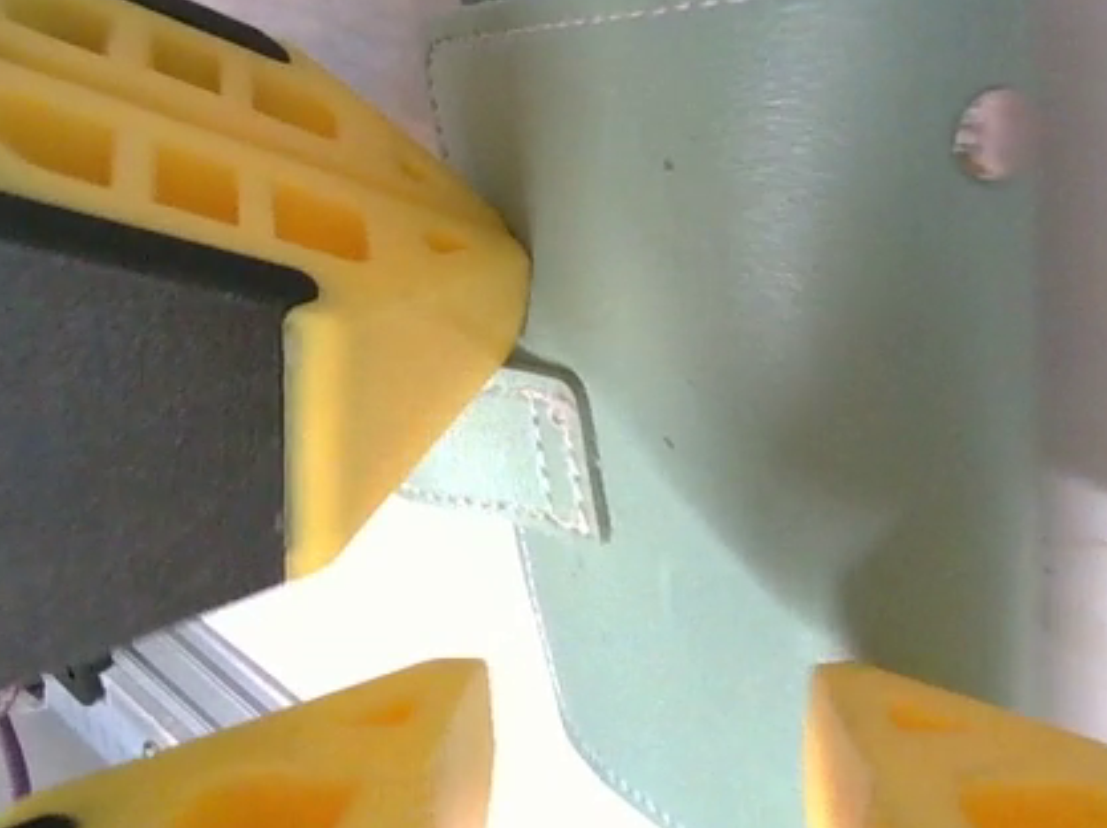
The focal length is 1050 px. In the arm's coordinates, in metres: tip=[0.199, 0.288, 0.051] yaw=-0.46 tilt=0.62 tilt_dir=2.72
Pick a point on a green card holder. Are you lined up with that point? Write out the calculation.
Green card holder: pixel (744, 134)
Spot straight below the gripper: (780, 566)
Error right in the image ≈ -0.007 m
Error up in the image ≈ 0.046 m
Image right, in the arm's axes = (cos(yaw), sin(yaw)) = (cos(-0.46), sin(-0.46)) = (0.896, -0.444)
Image up, in the arm's axes = (-sin(yaw), cos(yaw)) = (0.444, 0.896)
Move = error right * image right + error up * image up = -0.007 * (0.896, -0.444) + 0.046 * (0.444, 0.896) = (0.014, 0.044) m
New position = tip + move = (0.199, 0.288) + (0.014, 0.044) = (0.213, 0.332) m
Distance to move = sqrt(0.014^2 + 0.044^2) = 0.046 m
Lined up (within 0.02 m)? 0.046 >= 0.02, so no
